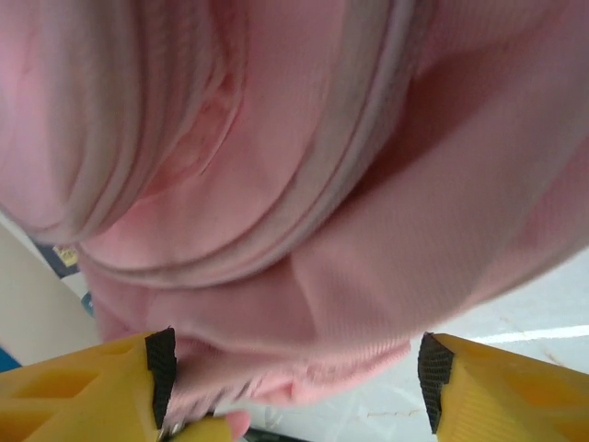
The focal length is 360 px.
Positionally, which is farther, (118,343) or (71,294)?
(71,294)

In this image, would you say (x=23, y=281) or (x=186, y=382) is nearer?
(x=186, y=382)

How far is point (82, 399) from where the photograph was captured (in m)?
0.060

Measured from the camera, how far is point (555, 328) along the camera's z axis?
136 mm

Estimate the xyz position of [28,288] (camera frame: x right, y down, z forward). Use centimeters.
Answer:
(-47.4, 12.1, 64.3)

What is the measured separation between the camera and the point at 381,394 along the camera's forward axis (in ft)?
0.807

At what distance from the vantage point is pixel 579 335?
0.435ft

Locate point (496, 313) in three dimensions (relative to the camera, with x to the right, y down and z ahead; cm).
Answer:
(8.4, 3.8, 14.8)

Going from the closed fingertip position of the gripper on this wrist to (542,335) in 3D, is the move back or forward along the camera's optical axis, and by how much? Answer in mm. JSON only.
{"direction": "forward", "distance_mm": 48}

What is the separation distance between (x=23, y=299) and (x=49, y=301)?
0.039 m

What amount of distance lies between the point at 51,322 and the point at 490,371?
0.761m

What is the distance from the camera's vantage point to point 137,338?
8.5cm

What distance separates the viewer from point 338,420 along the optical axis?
12.65 inches

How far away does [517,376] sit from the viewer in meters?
0.070

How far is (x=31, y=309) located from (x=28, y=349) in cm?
6.7

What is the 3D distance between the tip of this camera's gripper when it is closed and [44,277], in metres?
0.732

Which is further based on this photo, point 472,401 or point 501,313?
point 501,313

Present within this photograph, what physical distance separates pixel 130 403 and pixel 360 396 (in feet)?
0.759

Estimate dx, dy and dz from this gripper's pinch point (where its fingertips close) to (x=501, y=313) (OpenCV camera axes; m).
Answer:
(0.084, 0.004, 0.052)

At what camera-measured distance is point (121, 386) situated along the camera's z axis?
2.65 inches

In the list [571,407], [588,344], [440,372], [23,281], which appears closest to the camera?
[571,407]

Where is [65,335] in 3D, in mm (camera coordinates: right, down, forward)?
(-412, 208, 651)

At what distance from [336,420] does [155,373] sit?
289 mm

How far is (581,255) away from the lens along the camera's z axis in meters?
0.113

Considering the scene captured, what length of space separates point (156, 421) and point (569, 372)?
0.089 meters

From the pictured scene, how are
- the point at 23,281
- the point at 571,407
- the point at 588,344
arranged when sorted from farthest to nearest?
the point at 23,281 → the point at 588,344 → the point at 571,407

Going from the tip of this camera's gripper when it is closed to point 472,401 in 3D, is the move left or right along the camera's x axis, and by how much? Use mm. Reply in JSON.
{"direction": "right", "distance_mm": 33}
